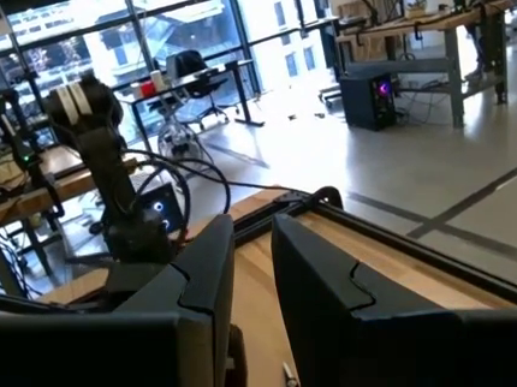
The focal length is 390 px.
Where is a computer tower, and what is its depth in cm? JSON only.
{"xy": [366, 90], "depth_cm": 345.4}
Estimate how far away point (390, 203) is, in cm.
235.3
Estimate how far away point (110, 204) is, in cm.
46.5
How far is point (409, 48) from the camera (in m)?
3.610
